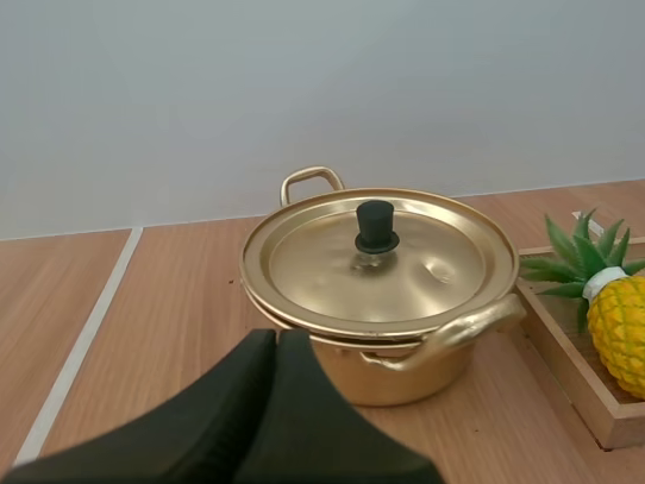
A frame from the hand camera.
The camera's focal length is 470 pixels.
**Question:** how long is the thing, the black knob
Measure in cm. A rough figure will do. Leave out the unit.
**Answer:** 3

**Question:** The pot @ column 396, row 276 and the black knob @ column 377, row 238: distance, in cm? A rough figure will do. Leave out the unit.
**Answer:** 3

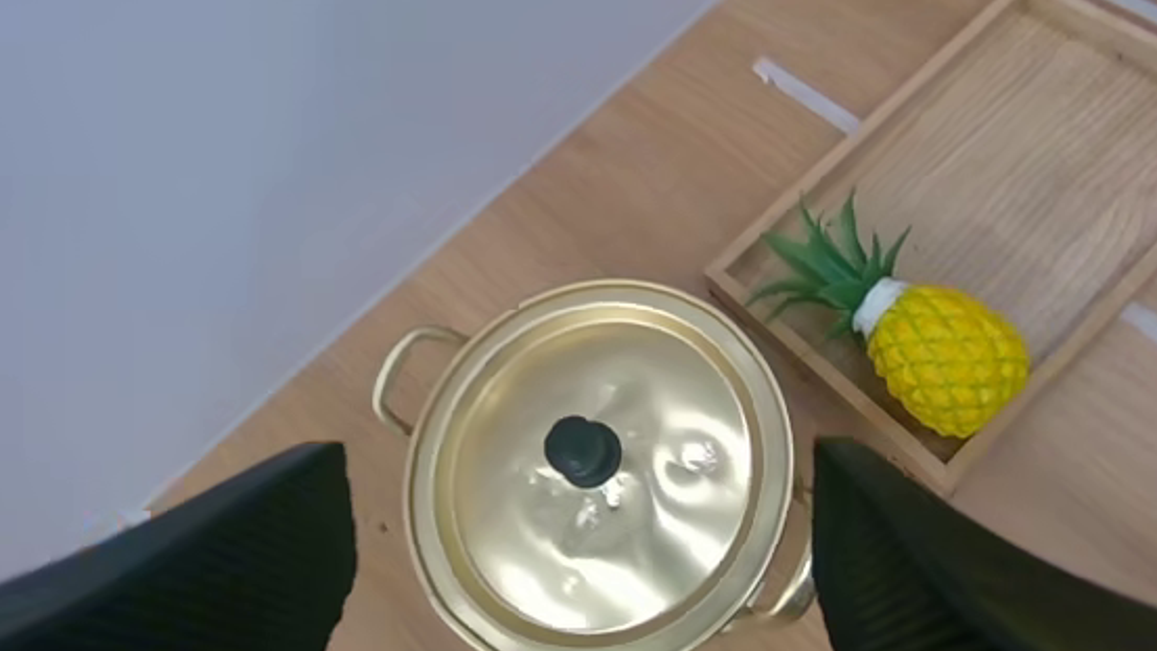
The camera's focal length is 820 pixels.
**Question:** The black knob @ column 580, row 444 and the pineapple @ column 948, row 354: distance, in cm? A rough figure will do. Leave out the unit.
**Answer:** 16

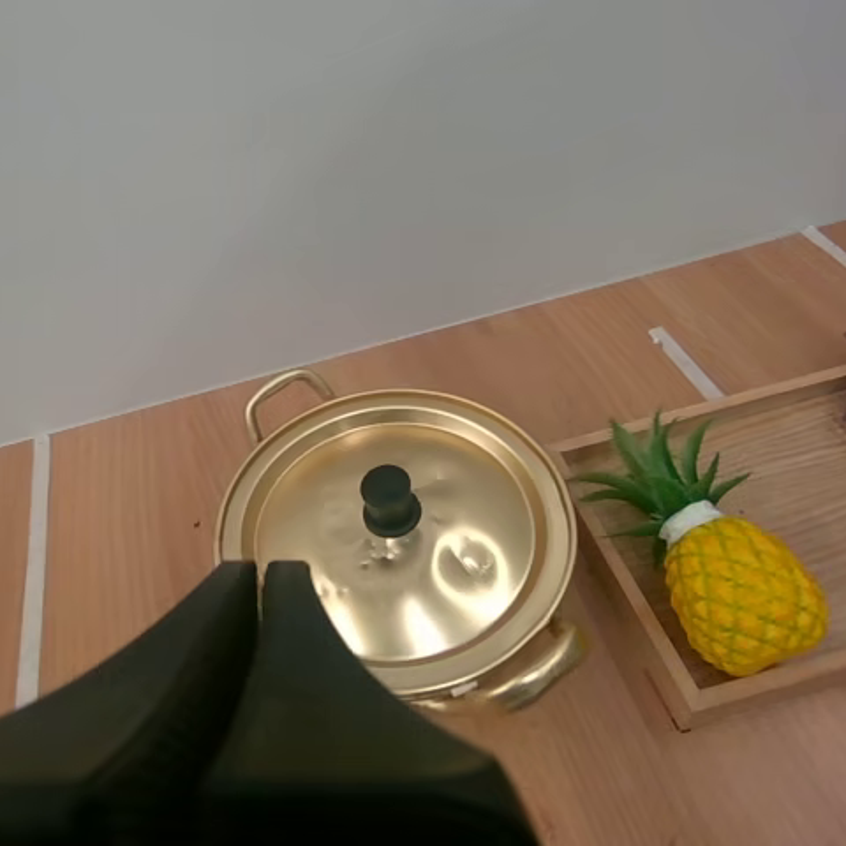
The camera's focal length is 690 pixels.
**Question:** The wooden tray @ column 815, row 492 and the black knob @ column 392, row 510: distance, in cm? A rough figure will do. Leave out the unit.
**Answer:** 25

